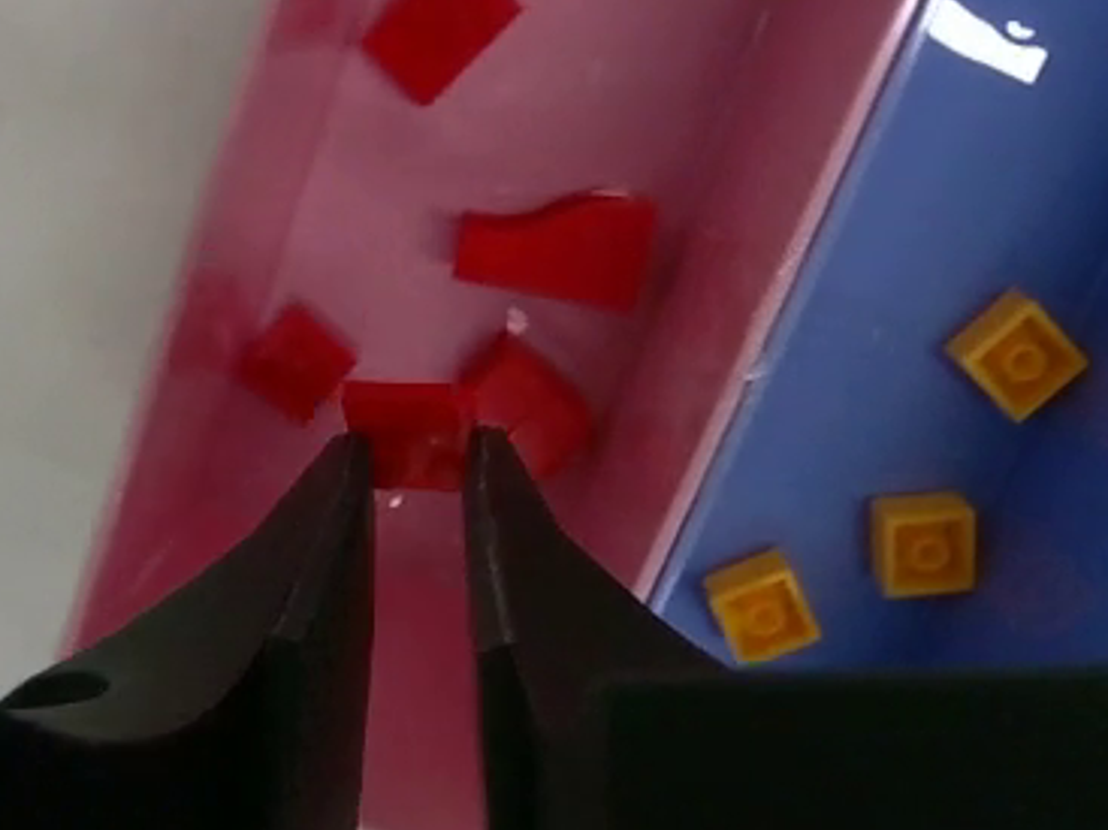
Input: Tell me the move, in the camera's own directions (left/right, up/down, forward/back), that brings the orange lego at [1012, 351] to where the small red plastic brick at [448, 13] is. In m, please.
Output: Left by 0.100 metres, up by 0.059 metres, back by 0.004 metres.
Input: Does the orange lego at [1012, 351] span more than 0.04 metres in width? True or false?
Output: False.
